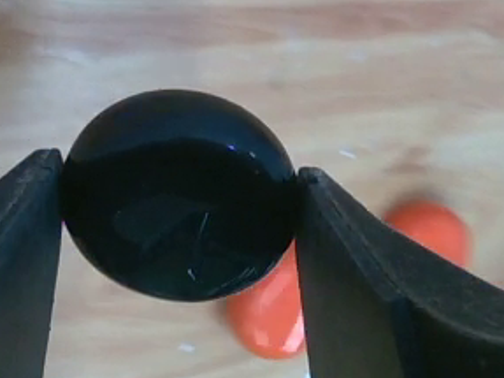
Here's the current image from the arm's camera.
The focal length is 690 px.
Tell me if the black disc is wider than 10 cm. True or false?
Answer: false
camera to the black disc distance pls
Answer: approximately 12.9 cm
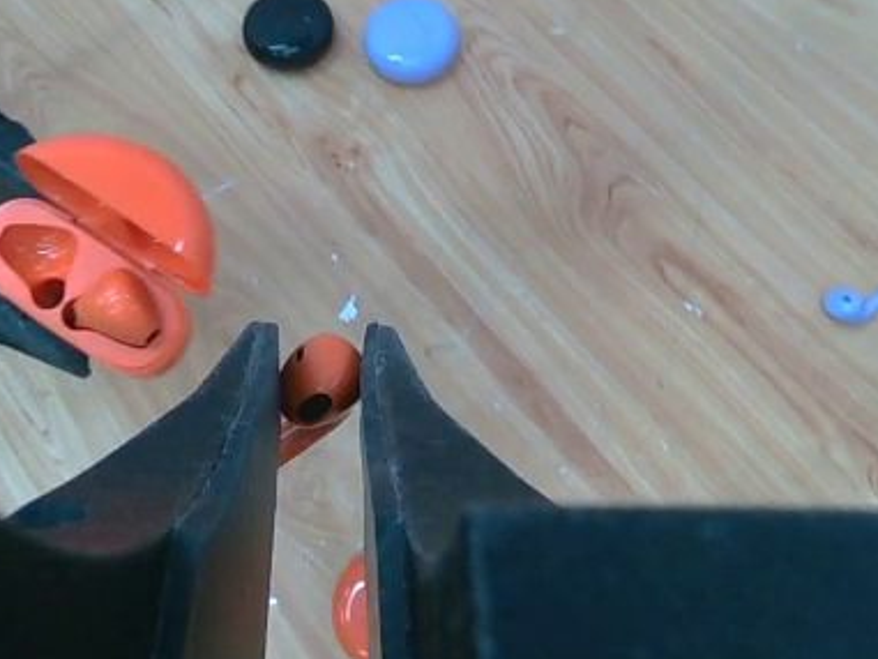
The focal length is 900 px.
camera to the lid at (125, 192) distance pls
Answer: approximately 17.2 cm
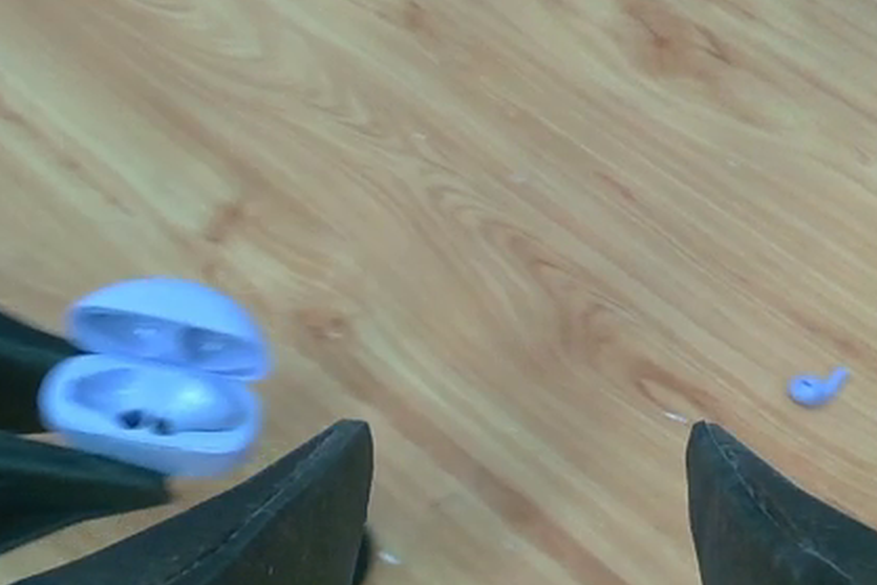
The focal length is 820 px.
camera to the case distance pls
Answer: approximately 19.8 cm
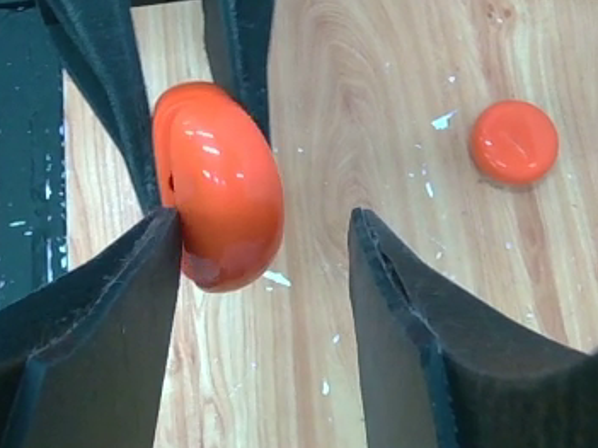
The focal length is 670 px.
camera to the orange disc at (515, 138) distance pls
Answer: approximately 37.3 cm
